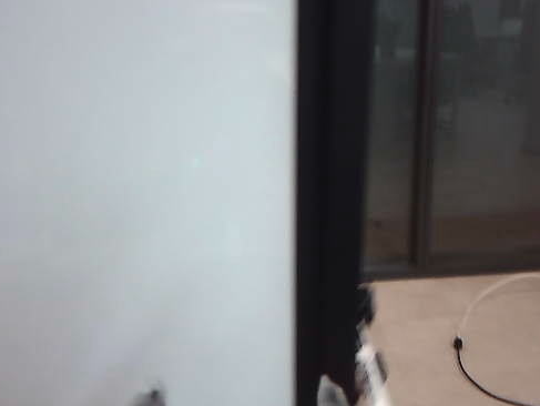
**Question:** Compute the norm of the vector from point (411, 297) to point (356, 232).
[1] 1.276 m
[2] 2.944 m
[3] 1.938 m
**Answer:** [3]

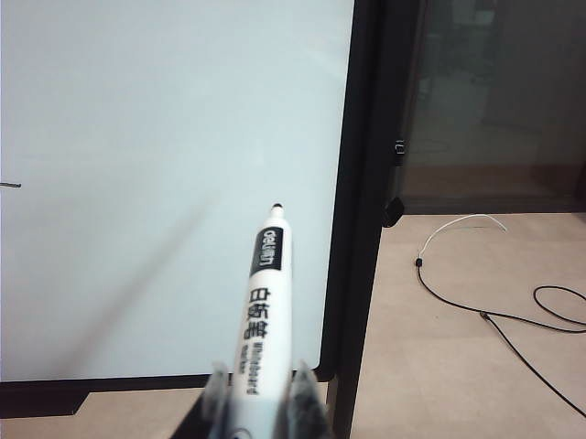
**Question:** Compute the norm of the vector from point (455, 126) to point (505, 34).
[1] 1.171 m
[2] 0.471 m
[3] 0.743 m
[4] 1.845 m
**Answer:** [2]

